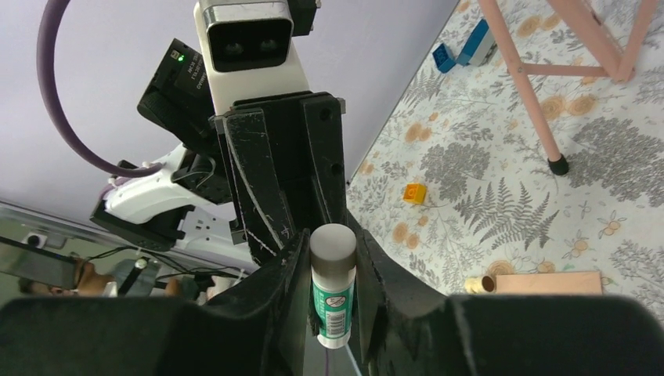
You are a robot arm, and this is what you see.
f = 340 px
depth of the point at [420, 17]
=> 82.7 cm.
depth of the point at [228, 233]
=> 55.4 cm.
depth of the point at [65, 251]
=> 78.9 cm.
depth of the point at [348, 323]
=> 17.1 cm.
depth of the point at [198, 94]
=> 24.6 cm.
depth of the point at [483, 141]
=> 53.7 cm.
